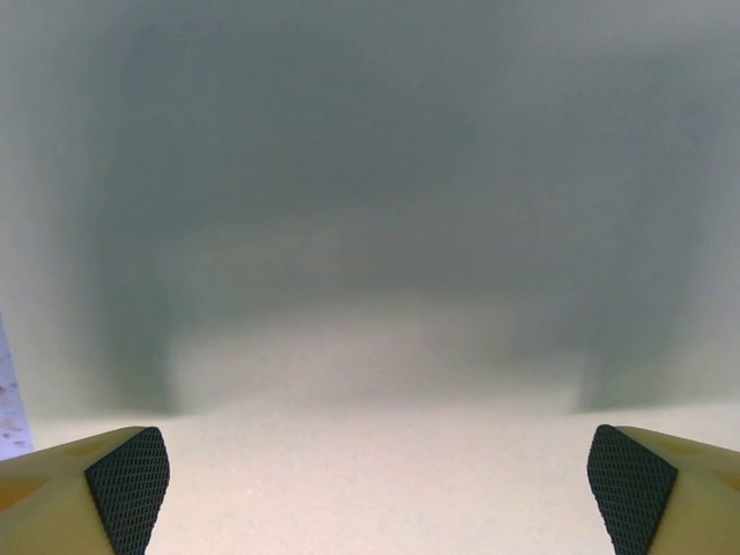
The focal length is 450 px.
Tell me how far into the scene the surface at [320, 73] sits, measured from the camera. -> Roughly 0.081m.
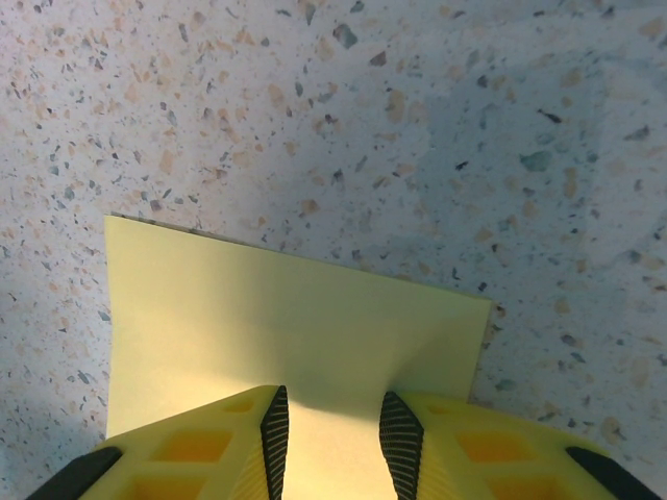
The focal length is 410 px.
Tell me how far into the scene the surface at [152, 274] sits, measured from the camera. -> Roughly 0.105m.
